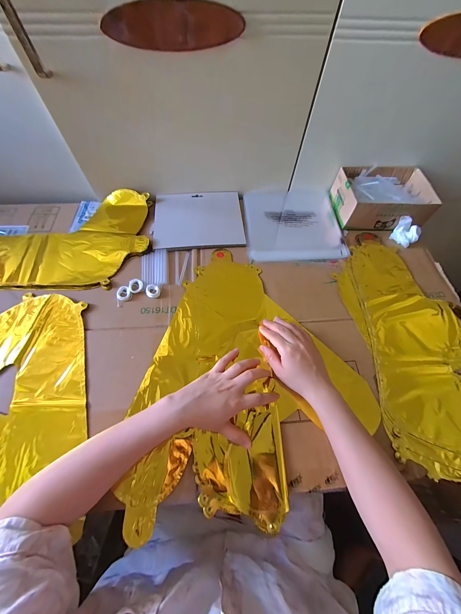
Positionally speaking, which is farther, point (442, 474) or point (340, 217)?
point (340, 217)

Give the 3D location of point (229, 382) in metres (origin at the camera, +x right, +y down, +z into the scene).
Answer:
(-0.002, 0.111, 0.350)

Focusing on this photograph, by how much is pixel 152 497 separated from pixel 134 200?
0.559 meters

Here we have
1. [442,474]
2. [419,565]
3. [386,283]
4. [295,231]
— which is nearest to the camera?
[419,565]

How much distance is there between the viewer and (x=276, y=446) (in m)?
0.348

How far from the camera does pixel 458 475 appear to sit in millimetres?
341

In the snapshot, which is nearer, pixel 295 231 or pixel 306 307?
pixel 306 307

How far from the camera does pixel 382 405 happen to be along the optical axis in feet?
1.231

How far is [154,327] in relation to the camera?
0.423 m

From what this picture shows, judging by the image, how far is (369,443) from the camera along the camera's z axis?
31.4cm

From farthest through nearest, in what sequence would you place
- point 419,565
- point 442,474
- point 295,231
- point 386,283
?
point 295,231 > point 386,283 > point 442,474 > point 419,565

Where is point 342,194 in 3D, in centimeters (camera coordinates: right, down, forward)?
(25.0, -25.1, 53.0)

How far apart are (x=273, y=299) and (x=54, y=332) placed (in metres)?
0.393

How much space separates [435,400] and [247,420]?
0.306m

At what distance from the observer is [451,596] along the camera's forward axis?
22.5 cm

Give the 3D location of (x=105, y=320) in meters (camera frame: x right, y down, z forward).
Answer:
(-0.222, 0.025, 0.423)

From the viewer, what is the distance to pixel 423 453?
0.354 metres

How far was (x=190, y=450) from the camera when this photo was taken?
1.126ft

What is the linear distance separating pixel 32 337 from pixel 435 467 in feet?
2.164

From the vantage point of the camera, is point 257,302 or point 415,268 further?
point 415,268

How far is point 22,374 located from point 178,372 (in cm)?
24.6

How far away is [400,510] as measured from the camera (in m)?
0.270

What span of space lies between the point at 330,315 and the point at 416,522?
0.285m
